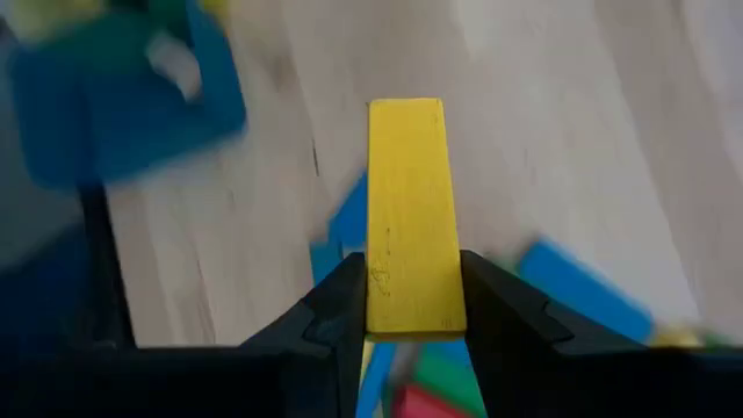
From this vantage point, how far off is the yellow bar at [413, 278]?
9.4 cm
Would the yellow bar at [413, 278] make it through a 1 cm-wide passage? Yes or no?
no
